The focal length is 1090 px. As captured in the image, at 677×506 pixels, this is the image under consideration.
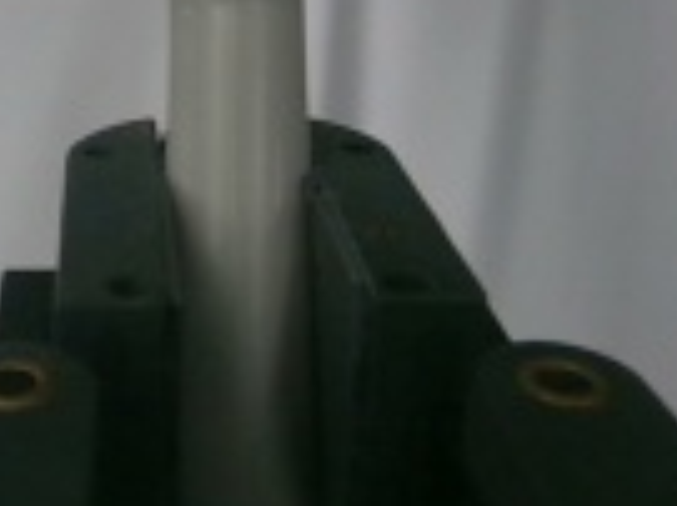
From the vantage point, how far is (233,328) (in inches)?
3.56

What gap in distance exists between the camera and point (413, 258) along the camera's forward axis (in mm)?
85

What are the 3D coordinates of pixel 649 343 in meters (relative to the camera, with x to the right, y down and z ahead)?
(0.048, 0.014, 0.188)

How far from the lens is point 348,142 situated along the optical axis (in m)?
0.109

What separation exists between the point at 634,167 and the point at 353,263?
5.04 inches

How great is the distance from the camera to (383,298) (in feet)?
0.260

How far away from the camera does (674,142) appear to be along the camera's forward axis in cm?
20.2

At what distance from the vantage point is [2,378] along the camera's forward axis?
0.230 ft

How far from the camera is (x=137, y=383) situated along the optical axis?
0.253 feet

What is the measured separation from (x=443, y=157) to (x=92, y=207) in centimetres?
12.7

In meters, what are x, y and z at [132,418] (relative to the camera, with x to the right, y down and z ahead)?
(-0.015, 0.012, 0.078)

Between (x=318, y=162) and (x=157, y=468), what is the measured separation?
34 mm

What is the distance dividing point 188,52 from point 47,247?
4.97 inches

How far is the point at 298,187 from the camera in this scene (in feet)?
0.318

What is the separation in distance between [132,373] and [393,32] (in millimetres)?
157

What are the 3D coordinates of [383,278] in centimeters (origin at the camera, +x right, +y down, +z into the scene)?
(0.3, 0.2, 8.2)

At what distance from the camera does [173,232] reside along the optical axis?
9.4cm
